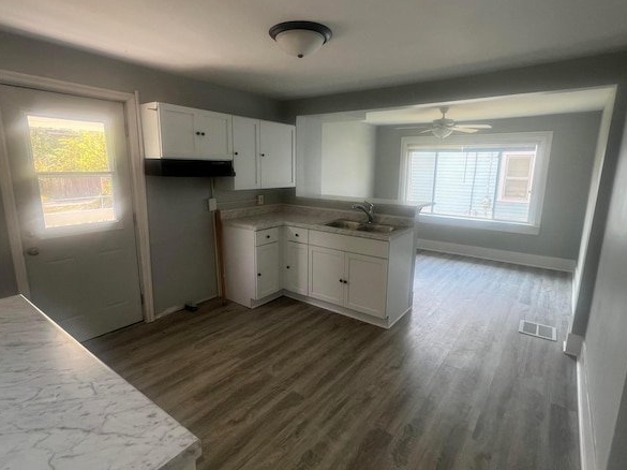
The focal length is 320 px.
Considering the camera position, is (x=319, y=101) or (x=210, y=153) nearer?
(x=210, y=153)

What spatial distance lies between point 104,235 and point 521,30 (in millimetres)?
3471

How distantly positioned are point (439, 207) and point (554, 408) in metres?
4.38

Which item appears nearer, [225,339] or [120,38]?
[120,38]

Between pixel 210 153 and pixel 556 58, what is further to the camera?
pixel 210 153

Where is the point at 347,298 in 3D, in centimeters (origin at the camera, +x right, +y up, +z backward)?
(35, -65, -328)

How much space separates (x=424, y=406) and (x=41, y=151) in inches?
129

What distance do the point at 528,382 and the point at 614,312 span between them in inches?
38.3

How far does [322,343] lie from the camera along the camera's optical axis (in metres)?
2.85

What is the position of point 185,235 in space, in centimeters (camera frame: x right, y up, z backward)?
(-133, 0, -341)

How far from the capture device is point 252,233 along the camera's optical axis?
3.38 metres

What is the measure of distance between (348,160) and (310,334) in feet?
12.5

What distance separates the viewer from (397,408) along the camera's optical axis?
2.10 metres

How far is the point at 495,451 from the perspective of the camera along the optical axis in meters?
1.79

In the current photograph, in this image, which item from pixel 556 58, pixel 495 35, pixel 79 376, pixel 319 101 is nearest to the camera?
pixel 79 376

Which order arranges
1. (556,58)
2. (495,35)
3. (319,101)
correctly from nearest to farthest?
1. (495,35)
2. (556,58)
3. (319,101)

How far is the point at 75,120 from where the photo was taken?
8.50 ft

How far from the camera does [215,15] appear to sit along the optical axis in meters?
1.85

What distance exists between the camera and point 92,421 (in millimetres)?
778

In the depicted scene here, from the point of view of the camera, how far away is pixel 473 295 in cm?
389

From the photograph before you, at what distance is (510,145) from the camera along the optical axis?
512cm

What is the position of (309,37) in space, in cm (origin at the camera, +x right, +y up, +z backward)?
(-2, 120, -193)

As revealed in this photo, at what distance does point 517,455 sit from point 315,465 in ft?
3.62
